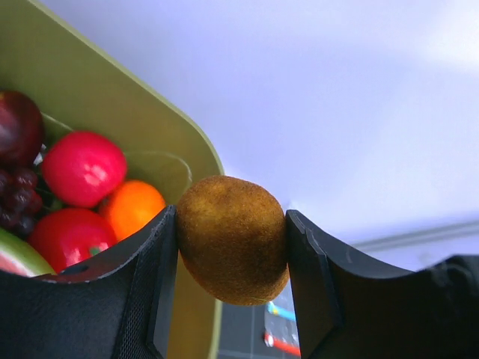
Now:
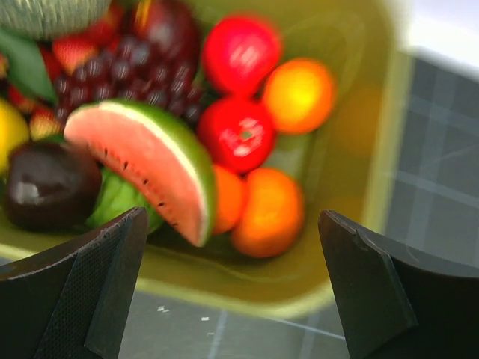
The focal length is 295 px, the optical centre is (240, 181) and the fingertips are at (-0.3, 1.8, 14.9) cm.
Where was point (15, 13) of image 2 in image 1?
out of view
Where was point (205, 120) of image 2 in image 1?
[43, 232]
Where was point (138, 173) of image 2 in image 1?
out of view
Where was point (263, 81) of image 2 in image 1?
[108, 198]
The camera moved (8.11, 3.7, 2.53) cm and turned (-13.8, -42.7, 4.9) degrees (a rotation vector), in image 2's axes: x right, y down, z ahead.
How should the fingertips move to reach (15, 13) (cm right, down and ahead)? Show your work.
Match in image 1: out of view, so can't triangulate
Estimated depth ≈ 19.8 cm
Right of the camera ≈ -15.3 cm
Down from the camera ≈ -11.4 cm
Offset = (right, down, depth) - fingertips = (-15.3, -11.4, 19.8) - (-0.3, 1.8, 14.9) = (-15.0, -13.2, 4.9) cm
Between the fingers? no
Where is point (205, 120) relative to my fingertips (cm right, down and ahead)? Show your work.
Match in image 1: (43, 232)
Lens distortion: small
Without the rotation = (43, 232) rotated by (13.8, 42.7, -4.9) degrees = (289, 160)
Parallax in x = 289 - 205 = 84 px
Pixels from centre = 289 - 240 = 49 px
Depth = (focal length * move right - pixels from centre * move ahead) / parallax = (295 * 8.11 - 49 * 2.53) / 84 = (2392.45 - 123.97) / 84 = 2268.48 / 84 = 27.0 cm
Right of the camera = (x - centre x) * depth / focal length = (205 - 240) * 27.0 / 295 = -3.2 cm
Down from the camera = (y - centre y) * depth / focal length = (120 - 181) * 27.0 / 295 = -5.6 cm
Offset = (right, down, depth) - fingertips = (-3.2, -5.6, 27.0) - (-0.3, 1.8, 14.9) = (-2.9, -7.4, 12.1) cm
Between the fingers? no
